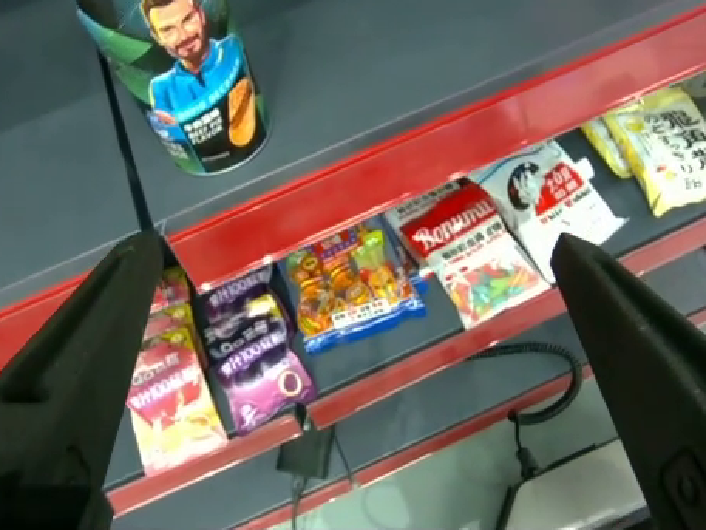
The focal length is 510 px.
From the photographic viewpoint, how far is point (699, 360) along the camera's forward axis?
0.307ft

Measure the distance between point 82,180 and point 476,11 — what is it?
0.27m

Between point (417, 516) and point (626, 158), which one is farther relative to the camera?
point (417, 516)

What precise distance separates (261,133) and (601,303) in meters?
0.22

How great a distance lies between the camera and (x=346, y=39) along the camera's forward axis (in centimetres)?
33.2

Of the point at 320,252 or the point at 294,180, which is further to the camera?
the point at 320,252

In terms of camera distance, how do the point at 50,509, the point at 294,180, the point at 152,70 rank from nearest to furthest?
the point at 50,509
the point at 152,70
the point at 294,180

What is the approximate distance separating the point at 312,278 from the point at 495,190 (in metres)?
0.27

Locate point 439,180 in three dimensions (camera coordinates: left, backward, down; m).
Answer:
(-0.051, -0.307, -0.051)

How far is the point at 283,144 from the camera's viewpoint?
292 mm

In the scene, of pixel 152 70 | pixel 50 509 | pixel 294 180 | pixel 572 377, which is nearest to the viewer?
pixel 50 509

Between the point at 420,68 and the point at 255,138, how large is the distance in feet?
0.36

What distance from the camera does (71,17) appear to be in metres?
0.39

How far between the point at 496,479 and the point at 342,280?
2.075 ft

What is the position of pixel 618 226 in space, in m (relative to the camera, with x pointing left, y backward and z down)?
(-0.354, -0.701, -0.051)

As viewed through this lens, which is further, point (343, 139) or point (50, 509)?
point (343, 139)

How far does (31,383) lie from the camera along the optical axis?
7.7 centimetres

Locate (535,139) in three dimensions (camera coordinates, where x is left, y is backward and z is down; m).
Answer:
(-0.110, -0.316, -0.076)

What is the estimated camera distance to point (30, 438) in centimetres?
6.8

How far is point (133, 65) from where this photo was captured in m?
0.23

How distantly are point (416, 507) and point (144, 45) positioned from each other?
1.02m

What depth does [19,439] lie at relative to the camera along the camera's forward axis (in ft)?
0.22

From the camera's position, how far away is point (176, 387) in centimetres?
62.8
